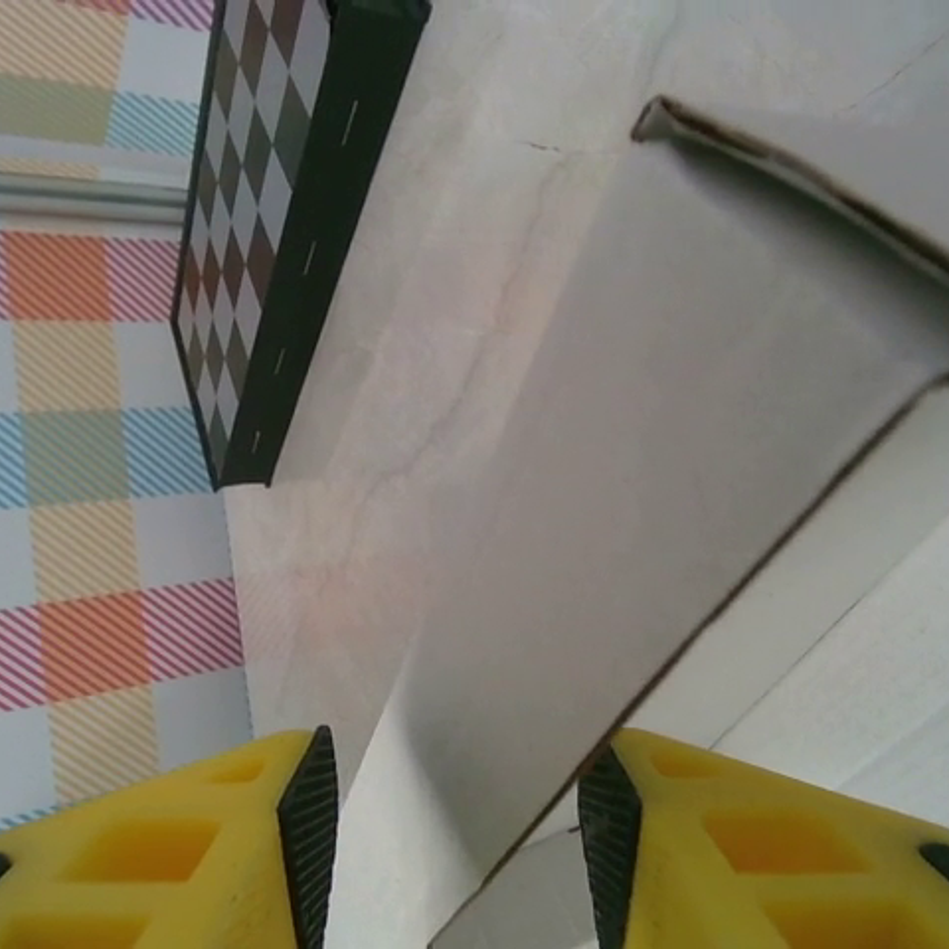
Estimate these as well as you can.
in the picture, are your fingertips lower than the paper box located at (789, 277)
Yes.
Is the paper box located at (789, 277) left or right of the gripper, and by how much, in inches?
0.8in to the right.
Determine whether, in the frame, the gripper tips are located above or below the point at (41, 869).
Above.
